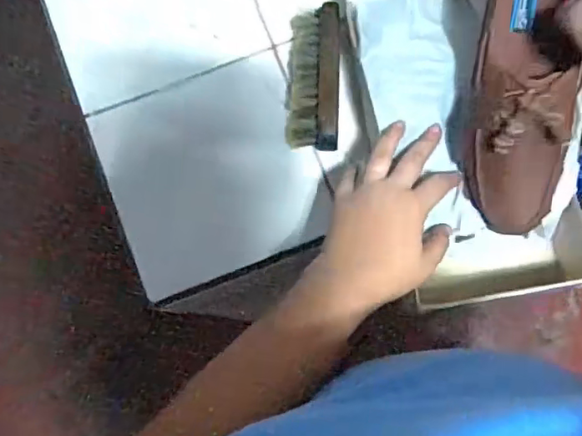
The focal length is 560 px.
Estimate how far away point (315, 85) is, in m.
0.520
